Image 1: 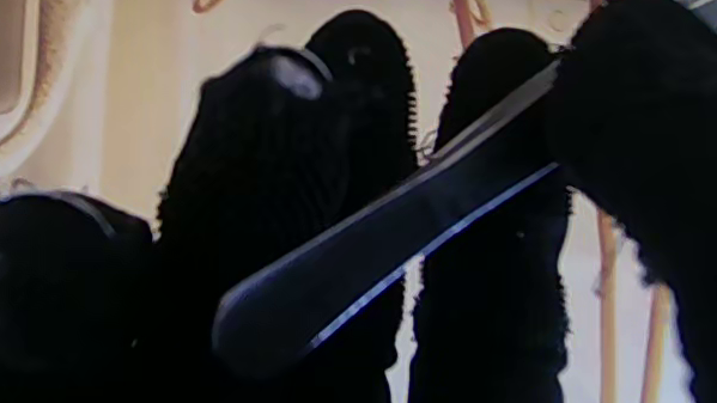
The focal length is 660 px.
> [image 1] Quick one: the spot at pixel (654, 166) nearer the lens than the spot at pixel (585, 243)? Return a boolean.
True
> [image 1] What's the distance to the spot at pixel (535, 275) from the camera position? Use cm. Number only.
11.1
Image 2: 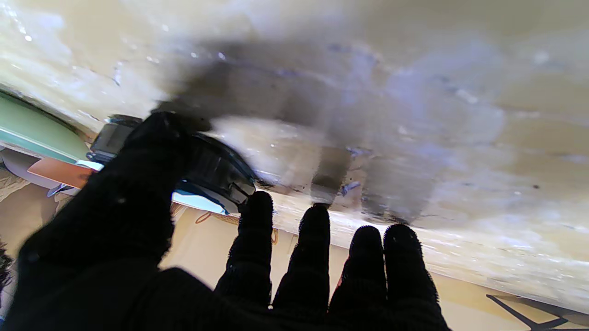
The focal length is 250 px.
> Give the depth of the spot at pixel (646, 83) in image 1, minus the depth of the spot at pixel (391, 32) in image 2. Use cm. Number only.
2.9
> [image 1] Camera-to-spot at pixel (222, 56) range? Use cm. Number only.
37.3
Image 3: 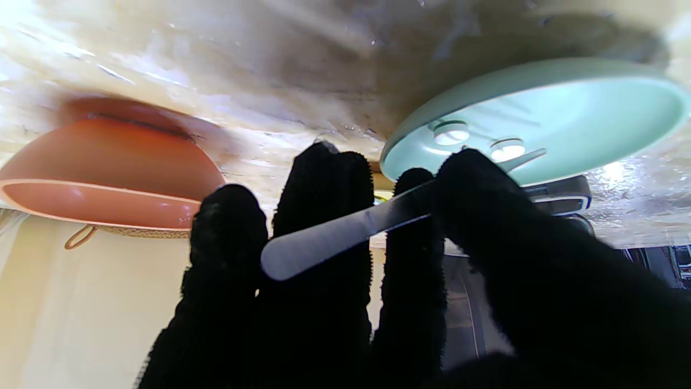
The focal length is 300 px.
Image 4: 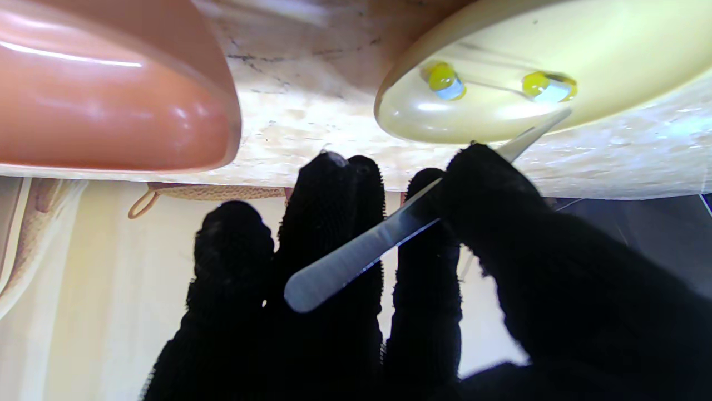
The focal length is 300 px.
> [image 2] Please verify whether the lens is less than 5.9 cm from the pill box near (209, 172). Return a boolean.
False
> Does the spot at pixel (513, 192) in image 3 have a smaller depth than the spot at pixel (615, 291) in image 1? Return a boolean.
True
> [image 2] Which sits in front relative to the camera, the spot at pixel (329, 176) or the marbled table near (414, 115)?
marbled table near (414, 115)
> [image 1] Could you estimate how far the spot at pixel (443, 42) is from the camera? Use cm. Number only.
43.3
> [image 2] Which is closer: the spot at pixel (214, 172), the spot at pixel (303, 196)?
spot at pixel (214, 172)
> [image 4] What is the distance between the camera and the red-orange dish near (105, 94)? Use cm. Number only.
9.7
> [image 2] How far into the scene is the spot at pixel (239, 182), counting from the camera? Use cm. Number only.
11.8
